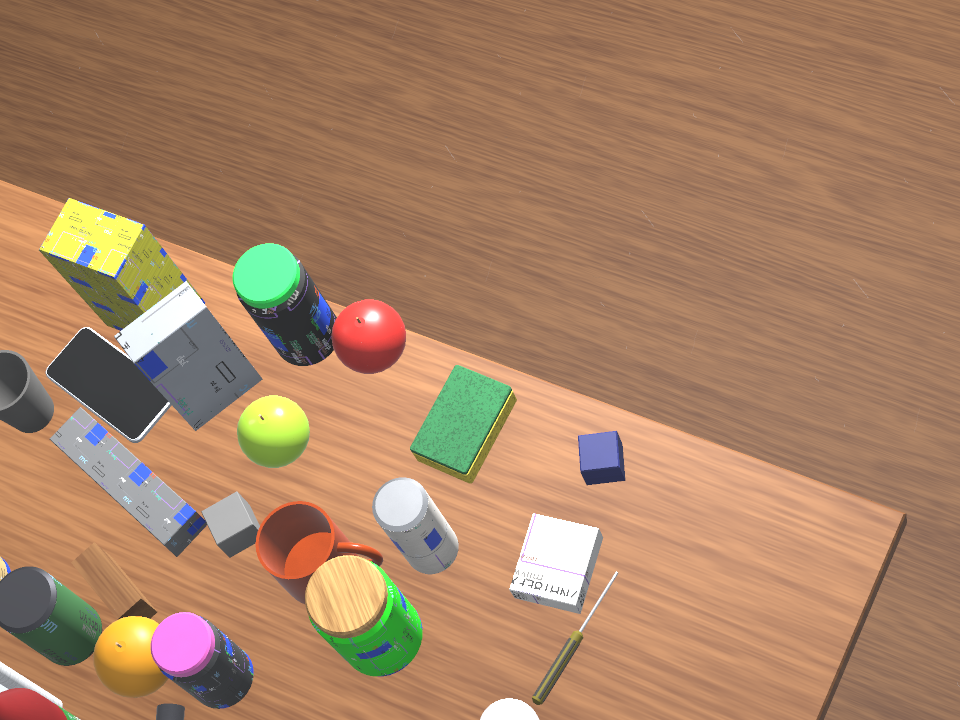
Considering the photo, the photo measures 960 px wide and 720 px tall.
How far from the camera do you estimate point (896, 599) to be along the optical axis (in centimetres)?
279.3

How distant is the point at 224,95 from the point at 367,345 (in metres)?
1.46

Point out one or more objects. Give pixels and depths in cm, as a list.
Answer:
- phone (108, 384): 213.0 cm
- screwdriver (564, 656): 189.9 cm

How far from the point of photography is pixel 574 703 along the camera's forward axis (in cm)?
189.1

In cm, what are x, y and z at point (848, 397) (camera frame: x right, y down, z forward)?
(53.1, 5.4, 292.7)

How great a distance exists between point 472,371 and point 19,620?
19.58 inches

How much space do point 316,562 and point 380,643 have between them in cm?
16.9

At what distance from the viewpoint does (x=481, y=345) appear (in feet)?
10.13

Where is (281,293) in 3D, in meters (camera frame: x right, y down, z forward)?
(-0.192, -0.064, 1.961)

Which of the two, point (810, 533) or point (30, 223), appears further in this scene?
point (30, 223)

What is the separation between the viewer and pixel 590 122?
3208 mm

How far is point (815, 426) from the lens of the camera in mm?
2920

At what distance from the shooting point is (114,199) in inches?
131.64

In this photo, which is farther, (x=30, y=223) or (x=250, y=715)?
(x=30, y=223)

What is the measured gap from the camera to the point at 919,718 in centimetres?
272.1

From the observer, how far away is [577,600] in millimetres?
1903

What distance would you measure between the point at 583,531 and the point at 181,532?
40.5 cm

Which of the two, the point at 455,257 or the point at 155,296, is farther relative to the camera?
the point at 455,257
